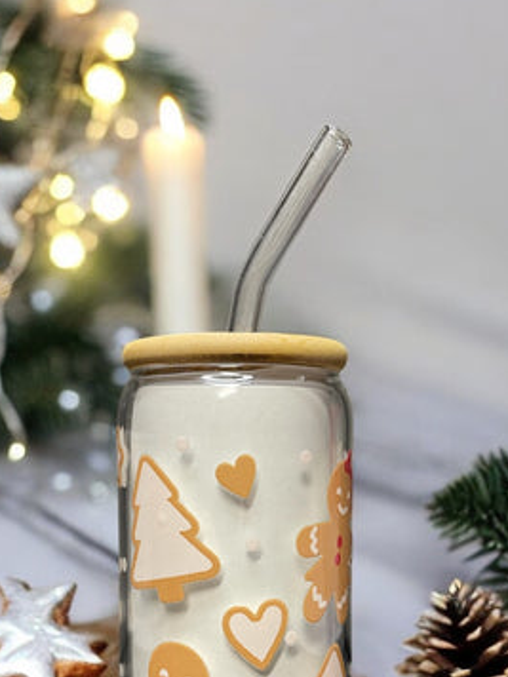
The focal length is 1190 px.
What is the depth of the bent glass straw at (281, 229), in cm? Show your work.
Opposite edges: (336, 127), (232, 331)
Physical size ≈ 10.1 cm
Size in pixels = √((336 - 232)² + (331 - 127)²) = 229 px
Depth = focal length × physical size / size in pixels = 1190 × 10.1 / 229 = 52.5 cm
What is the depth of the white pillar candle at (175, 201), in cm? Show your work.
Opposite edges: (172, 98), (178, 332)
Physical size ≈ 11.5 cm
Size in pixels = √((178 - 172)² + (332 - 98)²) = 234 px
Depth = focal length × physical size / size in pixels = 1190 × 11.5 / 234 = 58.5 cm
